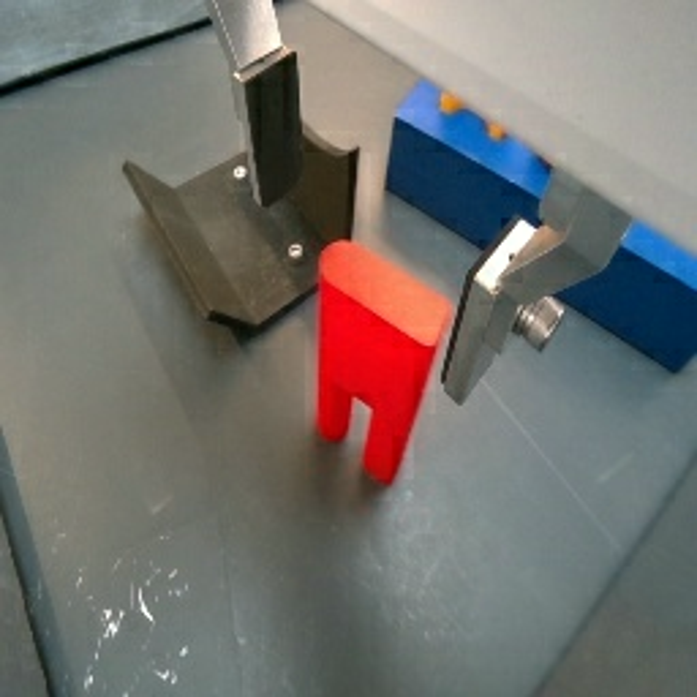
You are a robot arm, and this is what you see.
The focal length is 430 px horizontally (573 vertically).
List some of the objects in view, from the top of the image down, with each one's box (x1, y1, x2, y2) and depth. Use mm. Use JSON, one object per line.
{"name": "blue block", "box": [387, 82, 697, 370], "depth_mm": 300}
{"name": "yellow peg", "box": [441, 90, 466, 114], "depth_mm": 304}
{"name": "yellow peg", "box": [487, 123, 506, 142], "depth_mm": 296}
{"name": "black metal bracket", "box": [123, 128, 359, 332], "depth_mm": 291}
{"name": "red plastic block", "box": [319, 242, 452, 485], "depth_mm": 162}

